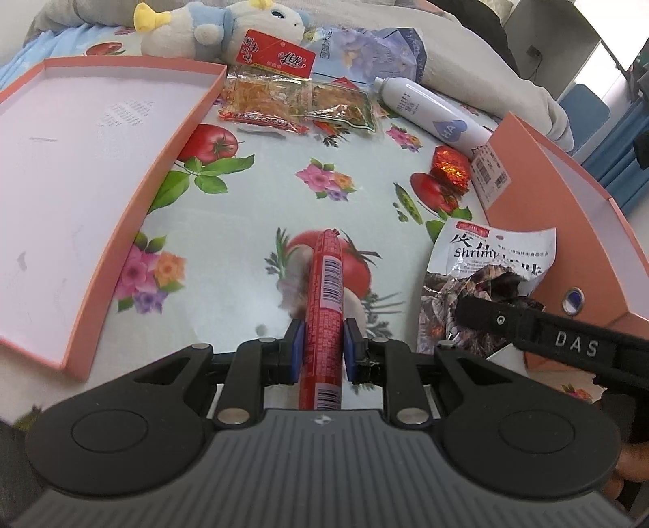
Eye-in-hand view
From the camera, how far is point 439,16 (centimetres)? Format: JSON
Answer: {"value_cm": 68.4}
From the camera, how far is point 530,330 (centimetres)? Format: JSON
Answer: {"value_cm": 12.0}
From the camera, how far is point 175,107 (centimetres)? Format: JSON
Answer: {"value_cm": 27.2}
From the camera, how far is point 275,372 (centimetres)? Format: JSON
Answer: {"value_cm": 9.7}
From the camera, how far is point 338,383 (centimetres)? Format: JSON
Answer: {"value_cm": 12.4}
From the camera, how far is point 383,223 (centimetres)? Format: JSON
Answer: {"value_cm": 27.0}
